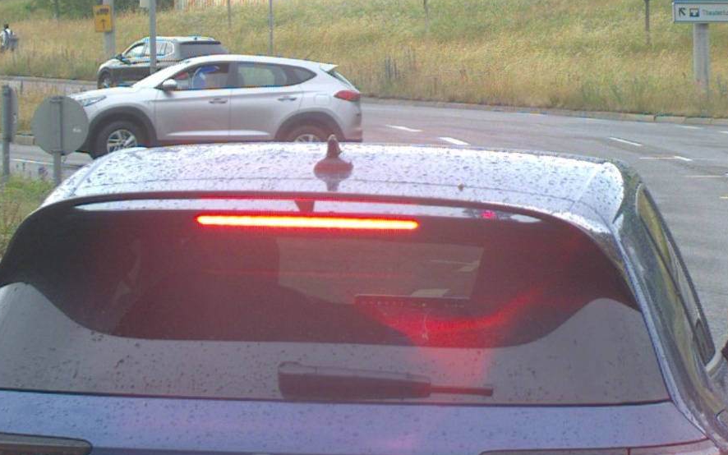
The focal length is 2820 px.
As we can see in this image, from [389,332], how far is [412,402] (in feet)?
0.51

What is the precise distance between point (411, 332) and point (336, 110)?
116ft

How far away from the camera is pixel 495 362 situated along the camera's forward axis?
491 centimetres

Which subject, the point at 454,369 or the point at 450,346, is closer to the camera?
the point at 450,346

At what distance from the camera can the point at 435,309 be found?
4865 mm

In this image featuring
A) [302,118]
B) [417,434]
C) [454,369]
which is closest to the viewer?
[417,434]

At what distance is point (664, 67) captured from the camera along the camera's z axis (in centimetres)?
7401

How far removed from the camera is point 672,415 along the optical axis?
15.9 ft

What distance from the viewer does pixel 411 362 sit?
492 centimetres

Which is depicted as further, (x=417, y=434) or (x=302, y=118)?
(x=302, y=118)

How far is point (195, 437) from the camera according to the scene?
4729 millimetres

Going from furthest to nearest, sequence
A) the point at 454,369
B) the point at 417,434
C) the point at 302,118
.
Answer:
the point at 302,118 → the point at 454,369 → the point at 417,434

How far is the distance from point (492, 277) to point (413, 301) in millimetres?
161

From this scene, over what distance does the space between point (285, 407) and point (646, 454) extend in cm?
62

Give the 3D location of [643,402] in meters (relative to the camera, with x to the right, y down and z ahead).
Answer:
(0.48, 0.30, 4.84)

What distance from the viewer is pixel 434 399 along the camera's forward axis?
15.8 feet

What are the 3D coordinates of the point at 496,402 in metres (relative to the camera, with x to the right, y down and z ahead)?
(0.23, 0.30, 4.87)

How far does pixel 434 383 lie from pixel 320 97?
35.4 metres

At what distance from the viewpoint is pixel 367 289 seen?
5032 millimetres

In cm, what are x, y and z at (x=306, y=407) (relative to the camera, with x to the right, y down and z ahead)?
(-10, 30, 478)

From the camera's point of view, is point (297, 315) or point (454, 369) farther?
point (454, 369)

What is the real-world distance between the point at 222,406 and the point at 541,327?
1.83ft

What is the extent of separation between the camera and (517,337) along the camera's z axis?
482 centimetres
